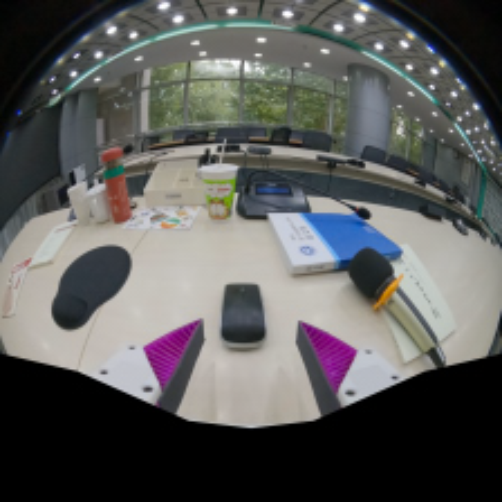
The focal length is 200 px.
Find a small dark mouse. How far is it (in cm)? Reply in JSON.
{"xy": [243, 321], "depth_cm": 22.9}
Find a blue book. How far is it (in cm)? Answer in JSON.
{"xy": [310, 243], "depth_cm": 38.1}
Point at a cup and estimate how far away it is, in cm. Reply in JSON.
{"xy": [218, 178], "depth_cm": 41.1}
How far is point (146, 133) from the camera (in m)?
4.044
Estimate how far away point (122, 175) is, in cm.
42.9
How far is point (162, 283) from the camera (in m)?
0.309
